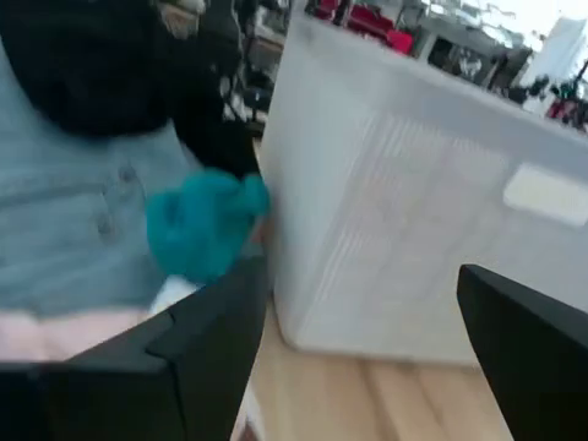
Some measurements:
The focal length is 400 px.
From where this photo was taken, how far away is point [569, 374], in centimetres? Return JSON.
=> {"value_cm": 6.3}
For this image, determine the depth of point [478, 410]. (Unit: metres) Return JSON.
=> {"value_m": 0.318}
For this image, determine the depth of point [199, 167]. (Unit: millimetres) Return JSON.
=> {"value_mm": 337}
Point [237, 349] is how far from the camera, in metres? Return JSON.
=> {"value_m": 0.088}
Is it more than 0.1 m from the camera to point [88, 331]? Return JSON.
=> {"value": true}
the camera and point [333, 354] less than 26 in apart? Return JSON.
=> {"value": true}
